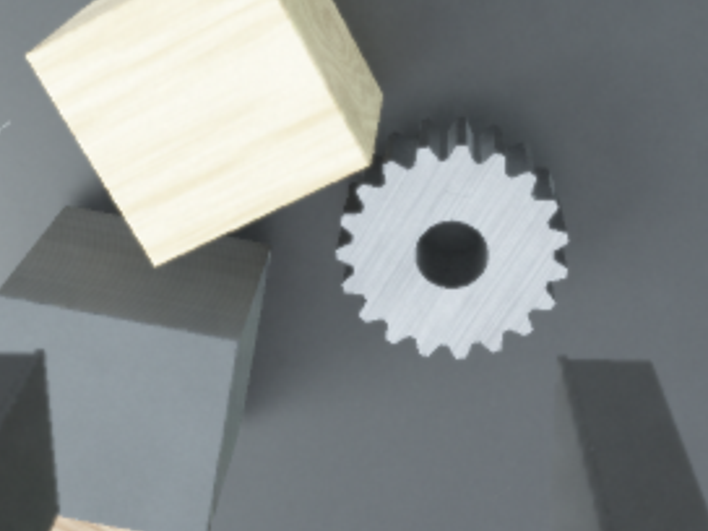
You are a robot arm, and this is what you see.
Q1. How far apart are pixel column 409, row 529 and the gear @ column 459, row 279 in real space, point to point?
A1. 7.0 cm

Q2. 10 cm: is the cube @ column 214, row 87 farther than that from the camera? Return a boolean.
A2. true

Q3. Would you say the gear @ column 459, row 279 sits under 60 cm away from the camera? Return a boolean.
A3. true

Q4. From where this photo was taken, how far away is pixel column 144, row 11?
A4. 20.6 cm

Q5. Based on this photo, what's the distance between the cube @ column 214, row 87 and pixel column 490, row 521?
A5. 13.0 cm

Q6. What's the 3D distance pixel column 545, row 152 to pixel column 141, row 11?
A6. 9.0 cm

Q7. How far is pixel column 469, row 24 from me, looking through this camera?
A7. 24.6 cm

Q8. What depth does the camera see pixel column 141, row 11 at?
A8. 20.6 cm

